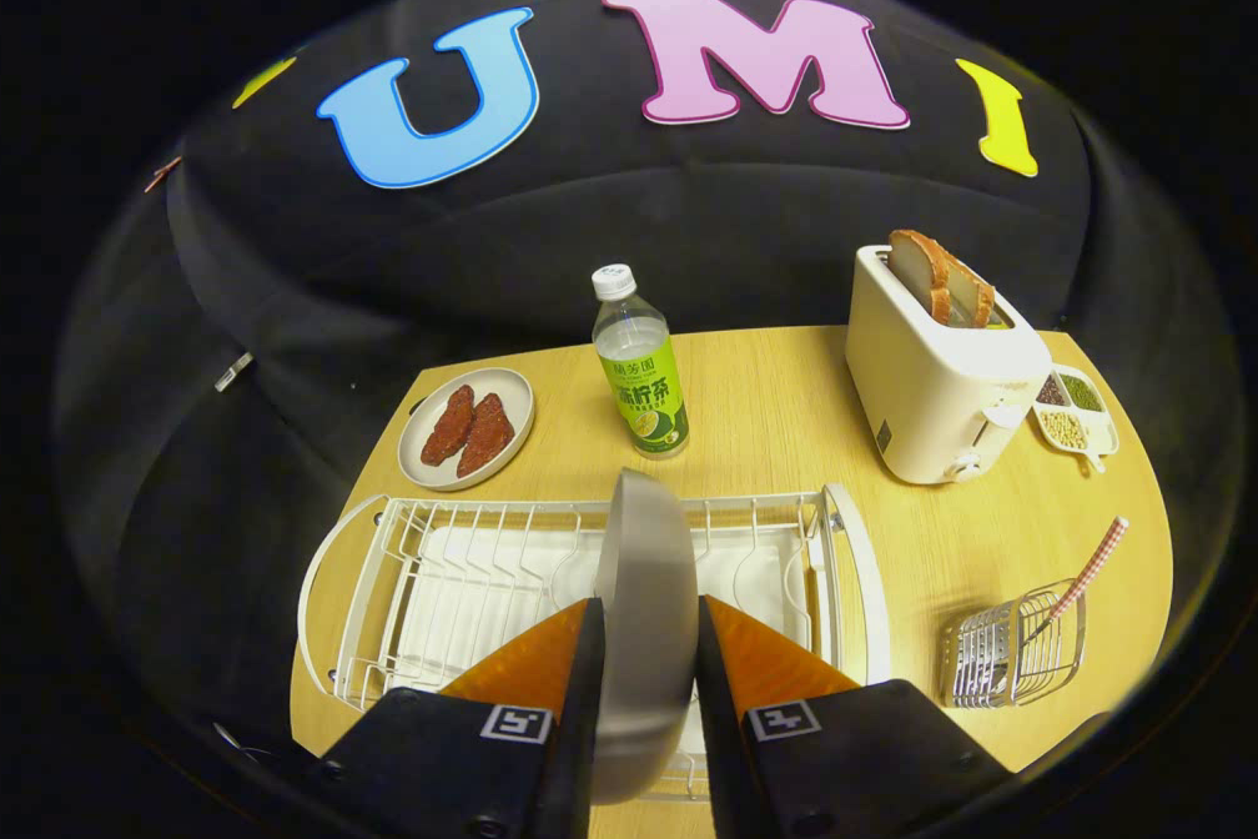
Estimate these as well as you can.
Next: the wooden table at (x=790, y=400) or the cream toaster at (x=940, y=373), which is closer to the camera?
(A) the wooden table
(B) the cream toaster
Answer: (B) the cream toaster
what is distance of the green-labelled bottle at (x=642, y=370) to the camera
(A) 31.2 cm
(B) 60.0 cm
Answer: (A) 31.2 cm
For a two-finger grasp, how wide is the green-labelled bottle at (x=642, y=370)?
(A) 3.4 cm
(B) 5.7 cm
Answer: (B) 5.7 cm
